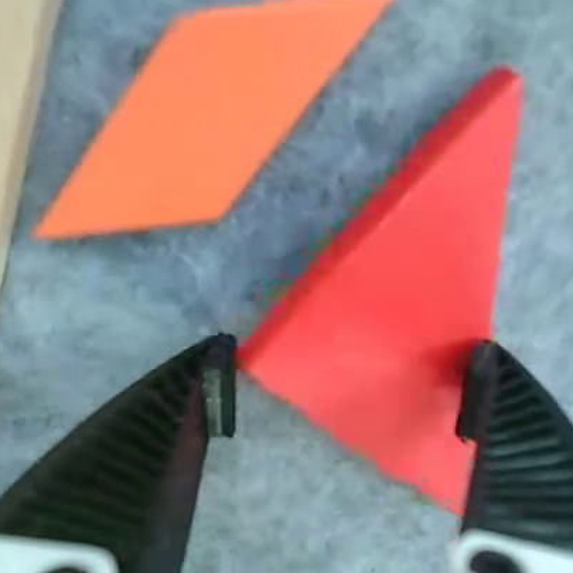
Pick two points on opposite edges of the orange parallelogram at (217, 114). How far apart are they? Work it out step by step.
Physical size: about 2.5 cm
Opposite edges: (146, 59), (269, 155)
Size in the image = sqrt((269 - 146)^2 + (155 - 59)^2) = 156 px
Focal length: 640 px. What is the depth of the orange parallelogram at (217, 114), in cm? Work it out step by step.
Depth = focal length * physical size / size in the image = 640 * 2.5 / 156 = 10.3 cm
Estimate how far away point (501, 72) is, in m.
0.107
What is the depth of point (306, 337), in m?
0.118
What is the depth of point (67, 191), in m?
0.111
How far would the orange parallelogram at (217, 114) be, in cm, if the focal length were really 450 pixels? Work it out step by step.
Depth = focal length * physical size / size in the image = 450 * 2.5 / 156 = 7.2 cm
